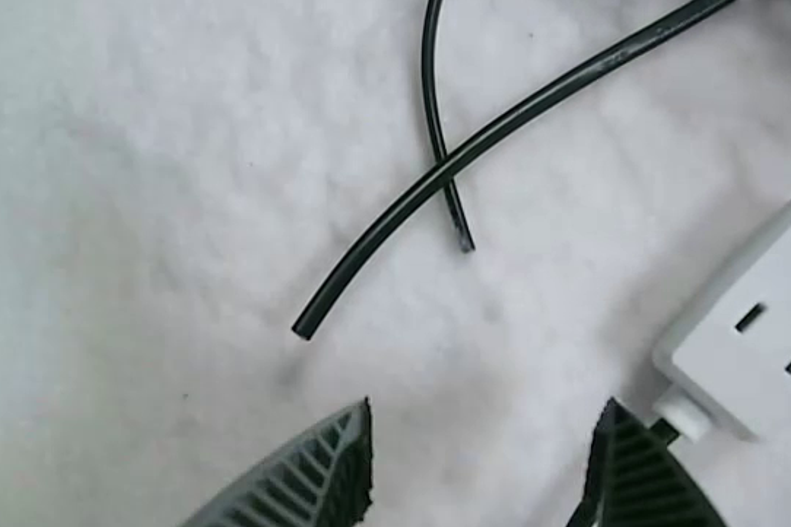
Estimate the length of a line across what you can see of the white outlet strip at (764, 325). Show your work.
Actual size: about 4.5 cm
Edges: (764, 227), (764, 435)
Size in the image = 435 - 227 = 208 px
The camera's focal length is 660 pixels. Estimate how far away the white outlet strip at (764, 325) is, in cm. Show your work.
Distance = focal length * actual size / size in the image = 660 * 4.5 / 208 = 14.3 cm
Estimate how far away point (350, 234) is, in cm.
16.7
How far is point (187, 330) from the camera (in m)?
0.175
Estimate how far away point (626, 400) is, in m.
0.150
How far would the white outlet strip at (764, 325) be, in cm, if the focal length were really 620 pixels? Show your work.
Distance = focal length * actual size / size in the image = 620 * 4.5 / 208 = 13.4 cm
